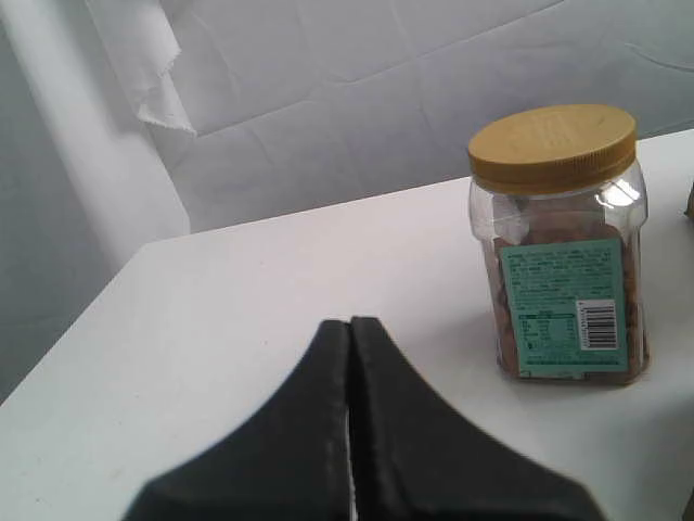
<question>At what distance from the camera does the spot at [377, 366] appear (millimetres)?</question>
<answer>The spot at [377, 366] sits about 93 millimetres away.</answer>
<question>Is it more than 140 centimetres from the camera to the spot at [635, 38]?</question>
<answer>No.</answer>
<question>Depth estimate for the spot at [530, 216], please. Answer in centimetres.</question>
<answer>It's about 28.1 centimetres away.</answer>
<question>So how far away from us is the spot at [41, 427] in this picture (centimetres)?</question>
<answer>45.5 centimetres from the camera.</answer>
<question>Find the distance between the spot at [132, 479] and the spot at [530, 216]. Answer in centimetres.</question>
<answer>Around 32.1 centimetres.</answer>
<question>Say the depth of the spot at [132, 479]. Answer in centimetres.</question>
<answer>37.9 centimetres.</answer>
